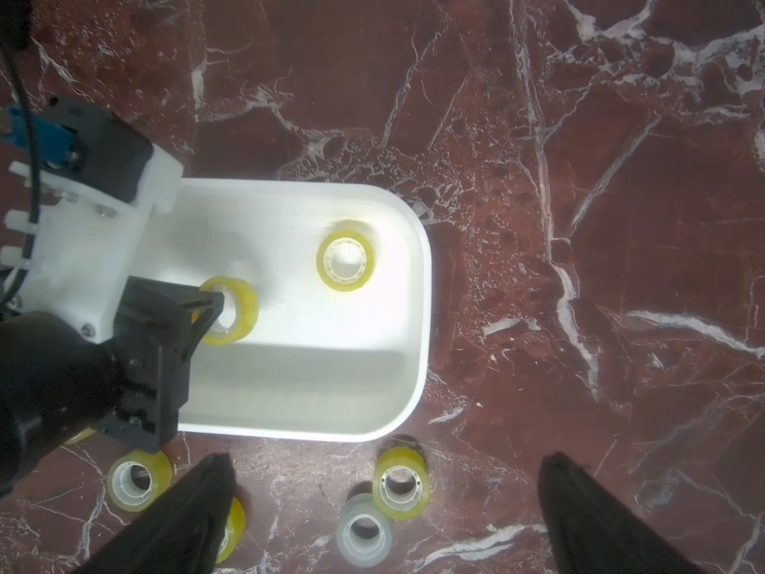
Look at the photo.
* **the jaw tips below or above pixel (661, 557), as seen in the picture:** Above
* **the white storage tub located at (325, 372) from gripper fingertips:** 197 millimeters
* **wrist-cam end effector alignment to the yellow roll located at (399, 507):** Right 12 millimeters, down 189 millimeters
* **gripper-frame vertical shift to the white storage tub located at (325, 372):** Down 103 millimeters
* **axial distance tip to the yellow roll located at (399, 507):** 103 millimeters
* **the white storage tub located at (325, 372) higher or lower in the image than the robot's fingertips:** Higher
